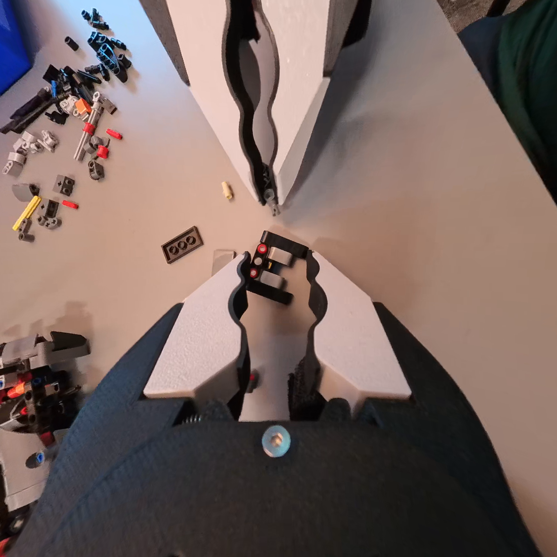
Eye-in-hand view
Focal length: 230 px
depth from camera for the point at (32, 352)
[A] 16.2 centimeters
[B] 64.0 centimeters
[C] 32.2 centimeters
[A] 16.2 centimeters
The point at (201, 201) further away than the point at (407, 379)?
[A] No
[B] Yes
[B] Yes
How long would a straight line from the point at (350, 10) to the point at (540, 408) be?
[A] 11.4 centimeters
[B] 19.3 centimeters
[B] 19.3 centimeters
So how far away from us is the point at (142, 191) in this picture?
[A] 19.4 centimeters
[B] 10.5 centimeters
[C] 5.6 centimeters
[D] 3.0 centimeters
[A] 19.4 centimeters
Is the gap between the camera and the point at (318, 42) smaller than 5.1 centimeters?
[A] No
[B] Yes
[A] No
